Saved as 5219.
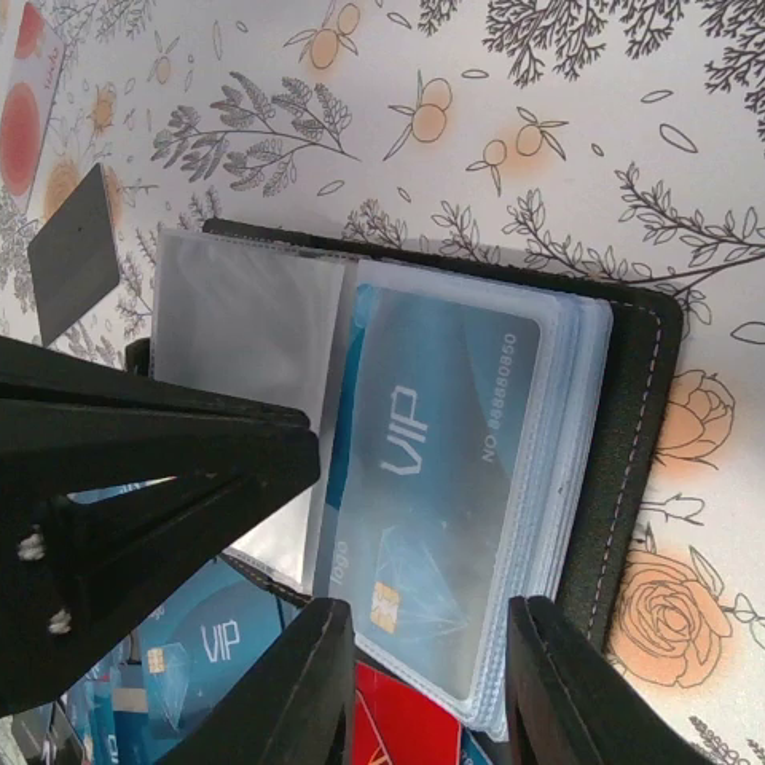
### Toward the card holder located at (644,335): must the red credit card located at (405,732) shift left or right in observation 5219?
right

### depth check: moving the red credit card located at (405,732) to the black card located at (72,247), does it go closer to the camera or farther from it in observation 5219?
farther

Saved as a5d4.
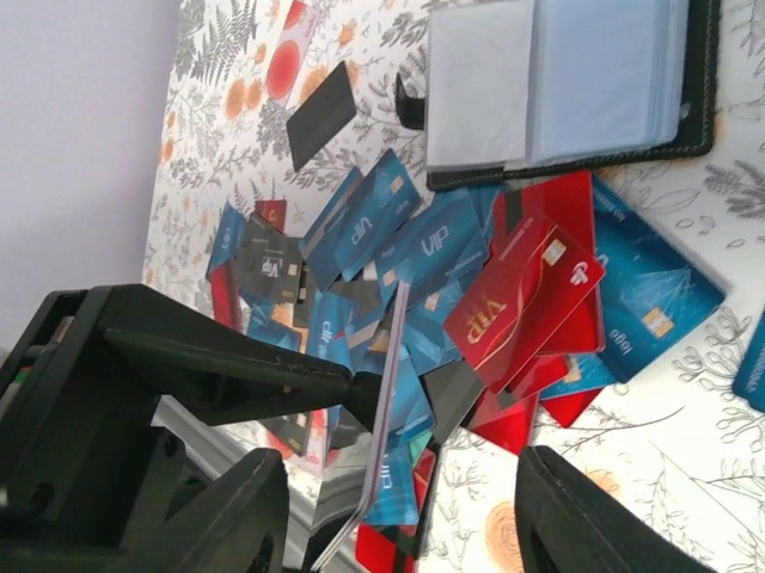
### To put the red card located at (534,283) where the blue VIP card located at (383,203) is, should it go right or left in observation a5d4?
left

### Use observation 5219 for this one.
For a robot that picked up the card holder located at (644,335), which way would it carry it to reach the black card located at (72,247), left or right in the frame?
left

